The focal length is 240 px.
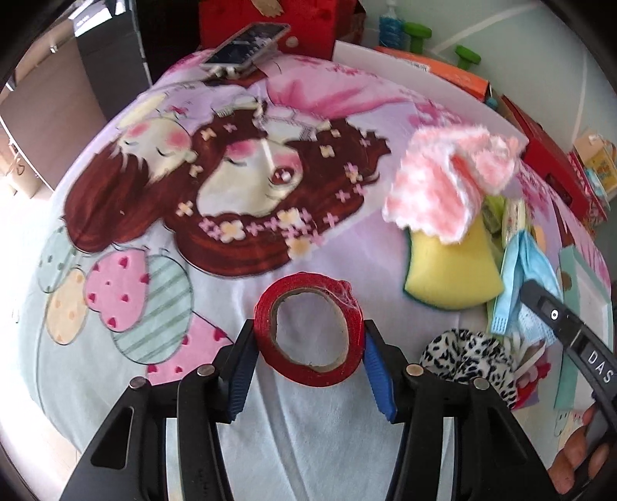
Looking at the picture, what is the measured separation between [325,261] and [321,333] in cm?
4.6

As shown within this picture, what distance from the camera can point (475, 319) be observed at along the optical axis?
14.8cm

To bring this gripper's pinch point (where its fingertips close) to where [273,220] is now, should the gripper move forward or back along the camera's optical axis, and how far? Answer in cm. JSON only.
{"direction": "forward", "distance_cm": 2.8}

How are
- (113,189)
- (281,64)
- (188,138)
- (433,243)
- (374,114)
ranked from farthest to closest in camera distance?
(281,64), (374,114), (188,138), (113,189), (433,243)

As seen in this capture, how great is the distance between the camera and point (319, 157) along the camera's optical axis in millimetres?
185

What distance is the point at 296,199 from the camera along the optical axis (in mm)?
167

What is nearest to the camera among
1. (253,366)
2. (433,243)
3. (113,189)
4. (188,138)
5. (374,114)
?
(253,366)

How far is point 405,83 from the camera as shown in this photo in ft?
0.97

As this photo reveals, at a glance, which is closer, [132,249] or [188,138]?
[132,249]

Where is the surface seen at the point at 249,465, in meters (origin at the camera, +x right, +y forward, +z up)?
(-0.034, 0.100, -0.119)

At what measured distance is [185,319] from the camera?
12.9 cm

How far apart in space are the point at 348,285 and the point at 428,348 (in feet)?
0.23

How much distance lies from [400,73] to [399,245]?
0.35 m

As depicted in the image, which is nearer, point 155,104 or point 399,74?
point 155,104

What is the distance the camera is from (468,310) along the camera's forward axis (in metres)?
0.15

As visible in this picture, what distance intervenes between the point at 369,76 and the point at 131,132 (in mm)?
340

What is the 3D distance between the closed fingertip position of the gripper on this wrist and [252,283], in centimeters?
4.2

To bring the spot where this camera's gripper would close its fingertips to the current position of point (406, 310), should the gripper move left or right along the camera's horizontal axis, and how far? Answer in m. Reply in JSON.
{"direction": "right", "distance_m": 0.065}

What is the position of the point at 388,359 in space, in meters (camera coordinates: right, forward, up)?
(0.031, 0.083, -0.036)

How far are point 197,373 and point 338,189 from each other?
0.506ft

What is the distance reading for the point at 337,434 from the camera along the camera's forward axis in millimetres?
113

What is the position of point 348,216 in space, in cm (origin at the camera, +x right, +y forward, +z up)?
(2.9, 16.6, 3.5)

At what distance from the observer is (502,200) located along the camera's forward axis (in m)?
0.17

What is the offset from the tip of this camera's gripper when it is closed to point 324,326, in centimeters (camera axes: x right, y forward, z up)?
(1.1, 0.7, -0.1)

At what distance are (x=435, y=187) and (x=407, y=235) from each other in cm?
4.9

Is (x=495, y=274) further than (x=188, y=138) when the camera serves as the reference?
No

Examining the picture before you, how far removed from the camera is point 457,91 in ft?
0.86
